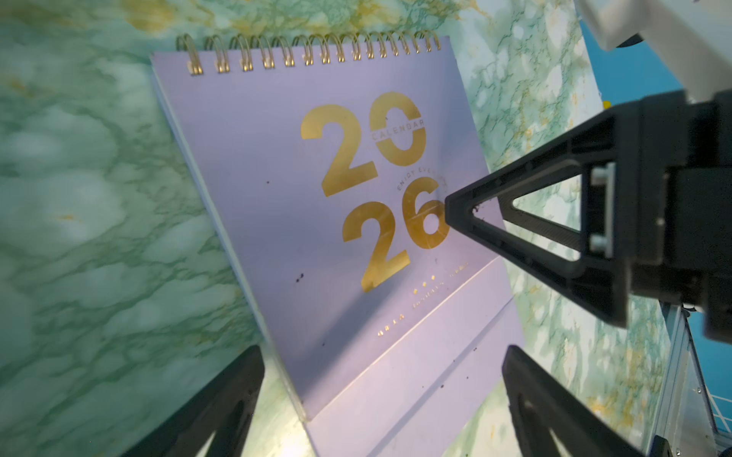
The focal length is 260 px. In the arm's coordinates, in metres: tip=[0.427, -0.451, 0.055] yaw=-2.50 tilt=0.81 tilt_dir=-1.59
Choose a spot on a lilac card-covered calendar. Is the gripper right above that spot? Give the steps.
Lilac card-covered calendar: pixel (329, 141)
Going straight down, the gripper lands at: (353, 343)
Error right in the image: about -0.013 m
Error up in the image: about 0.082 m
Image right, in the arm's axes = (cos(yaw), sin(yaw)) = (cos(-2.50), sin(-2.50)) = (-0.801, -0.598)
Image up, in the arm's axes = (-sin(yaw), cos(yaw)) = (0.598, -0.801)
Move = error right * image right + error up * image up = -0.013 * (-0.801, -0.598) + 0.082 * (0.598, -0.801) = (0.059, -0.058) m
Target = tip + move = (0.427, -0.451) + (0.059, -0.058) = (0.486, -0.509) m
Length of the move = sqrt(0.059^2 + (-0.058)^2) = 0.083 m
Lined up (within 0.02 m)? 0.083 >= 0.02, so no
